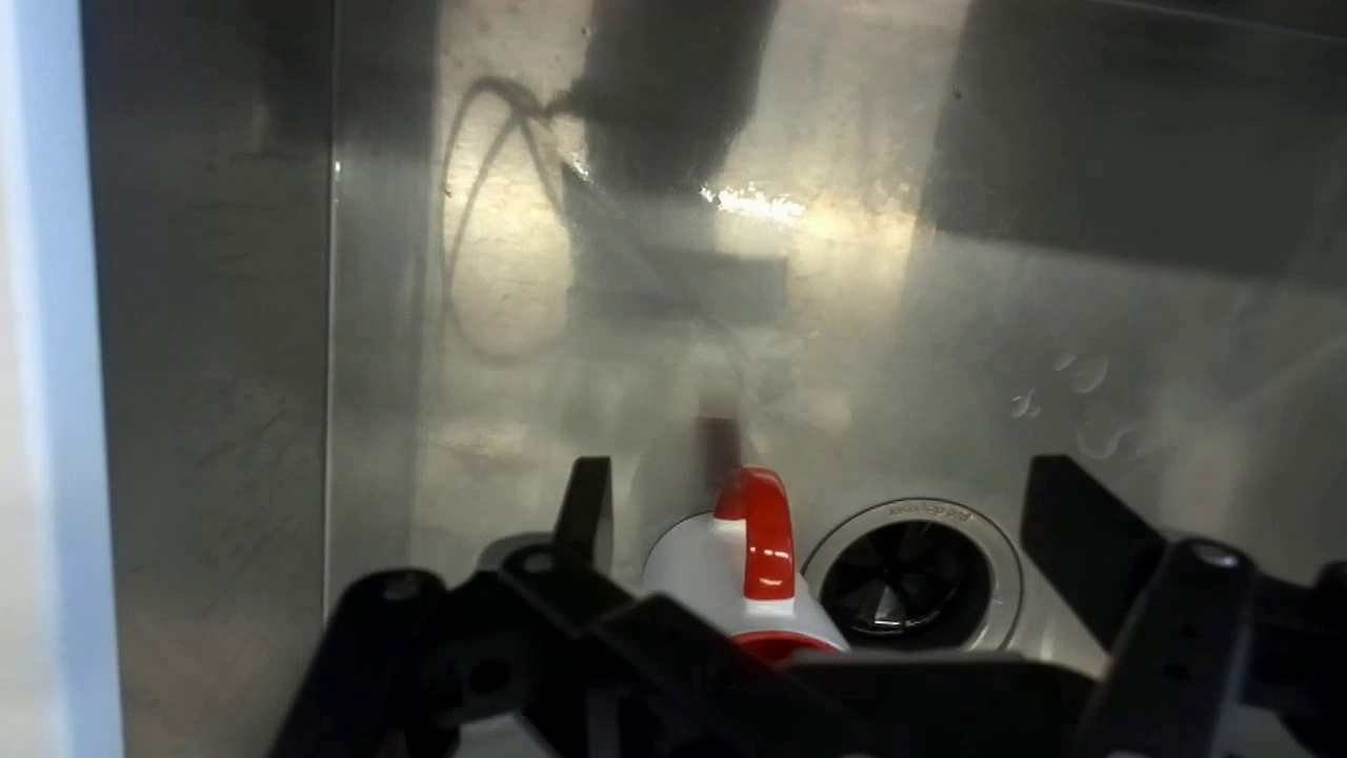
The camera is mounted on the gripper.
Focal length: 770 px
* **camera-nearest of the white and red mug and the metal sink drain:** the white and red mug
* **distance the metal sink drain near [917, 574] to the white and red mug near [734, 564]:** 5.6 inches
